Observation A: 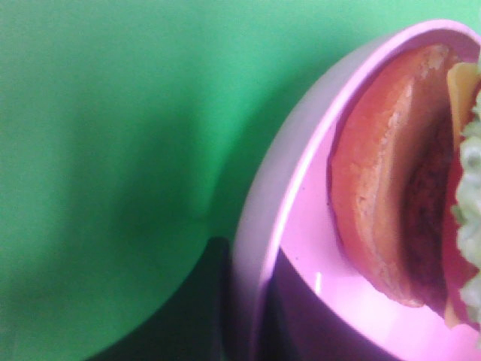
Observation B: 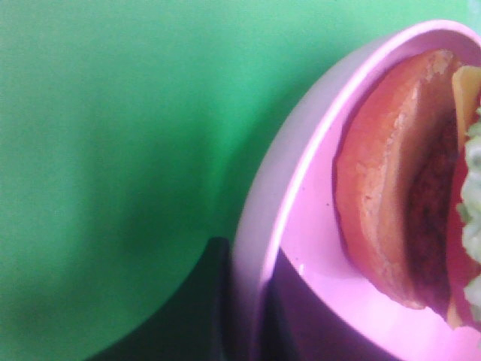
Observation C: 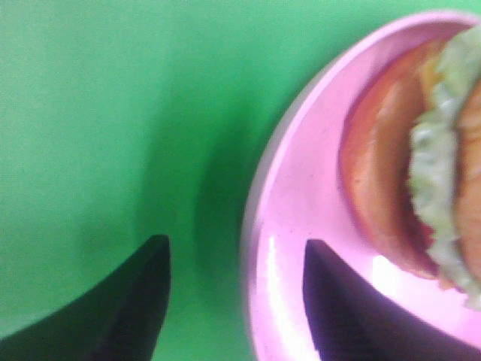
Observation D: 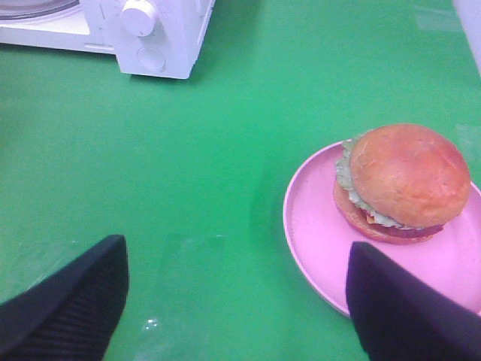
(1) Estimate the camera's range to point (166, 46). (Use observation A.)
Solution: 4.6 inches
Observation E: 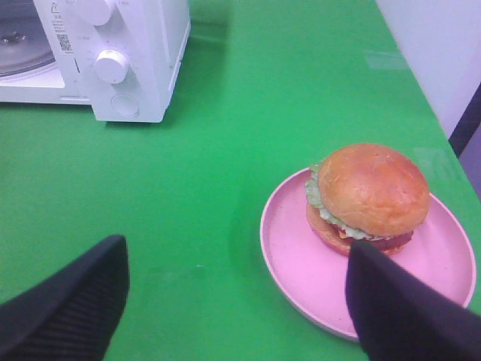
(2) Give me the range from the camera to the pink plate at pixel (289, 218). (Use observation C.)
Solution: 5.7 inches
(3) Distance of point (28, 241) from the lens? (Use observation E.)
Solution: 15.7 inches
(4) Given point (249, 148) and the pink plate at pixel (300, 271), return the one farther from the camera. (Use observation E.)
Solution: Point (249, 148)
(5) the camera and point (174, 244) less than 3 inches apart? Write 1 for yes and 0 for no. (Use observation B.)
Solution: 0
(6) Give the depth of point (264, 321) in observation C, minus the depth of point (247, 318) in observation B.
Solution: 2.1 inches
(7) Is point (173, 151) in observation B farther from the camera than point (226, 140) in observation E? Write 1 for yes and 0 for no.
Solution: 0
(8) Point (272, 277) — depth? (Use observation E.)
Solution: 13.6 inches
